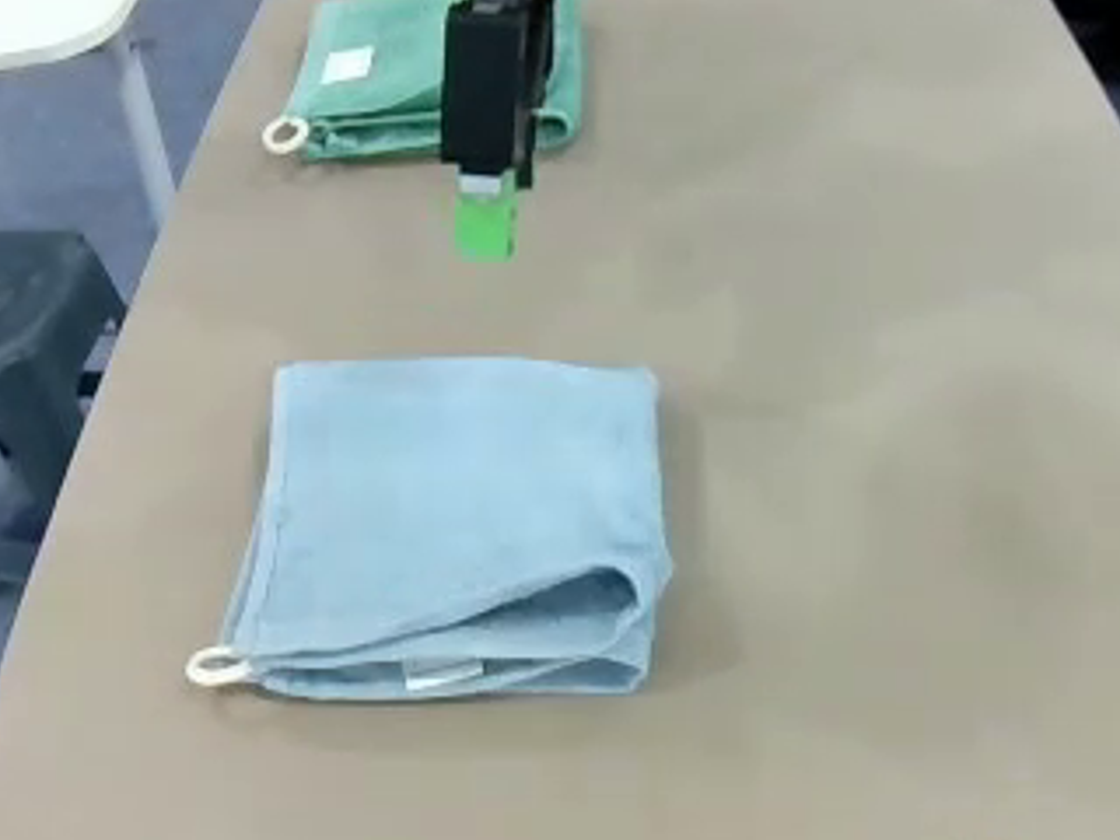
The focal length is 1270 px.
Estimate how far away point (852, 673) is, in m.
0.502
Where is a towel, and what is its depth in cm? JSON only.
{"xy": [460, 530], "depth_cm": 55.1}
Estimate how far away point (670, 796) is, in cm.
46.9
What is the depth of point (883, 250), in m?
0.669
